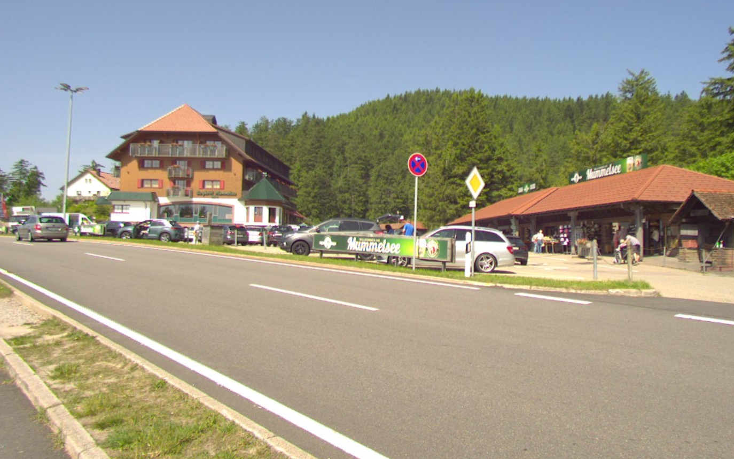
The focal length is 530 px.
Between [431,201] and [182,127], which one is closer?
[431,201]

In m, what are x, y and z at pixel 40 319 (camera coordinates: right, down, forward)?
(-4.64, 1.23, 7.87)

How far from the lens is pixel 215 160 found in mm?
79594

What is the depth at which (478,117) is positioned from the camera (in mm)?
69542

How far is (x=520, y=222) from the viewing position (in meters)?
44.8

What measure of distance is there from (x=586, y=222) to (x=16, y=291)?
115 ft

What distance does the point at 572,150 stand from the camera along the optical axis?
73923mm

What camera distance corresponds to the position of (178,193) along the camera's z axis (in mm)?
78359

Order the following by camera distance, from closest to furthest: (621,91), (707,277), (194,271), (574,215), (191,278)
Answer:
1. (191,278)
2. (194,271)
3. (707,277)
4. (574,215)
5. (621,91)

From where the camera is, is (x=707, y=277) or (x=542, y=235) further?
(x=542, y=235)

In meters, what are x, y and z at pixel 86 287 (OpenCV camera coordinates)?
(-5.73, 1.13, 11.22)

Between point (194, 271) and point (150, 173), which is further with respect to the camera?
point (150, 173)

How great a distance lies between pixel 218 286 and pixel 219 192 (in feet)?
233

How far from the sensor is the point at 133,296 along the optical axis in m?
9.90

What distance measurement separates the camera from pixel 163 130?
7862 centimetres

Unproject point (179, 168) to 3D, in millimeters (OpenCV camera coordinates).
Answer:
(-27207, -8667, 78381)

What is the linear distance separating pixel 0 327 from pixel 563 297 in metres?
8.99

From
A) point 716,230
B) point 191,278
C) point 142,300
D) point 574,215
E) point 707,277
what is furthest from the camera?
point 574,215

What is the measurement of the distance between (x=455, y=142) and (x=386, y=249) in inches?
2247

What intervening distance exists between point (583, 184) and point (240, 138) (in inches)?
2086

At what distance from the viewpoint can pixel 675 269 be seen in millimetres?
23869

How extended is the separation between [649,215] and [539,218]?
12.5m

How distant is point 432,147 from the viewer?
7879cm
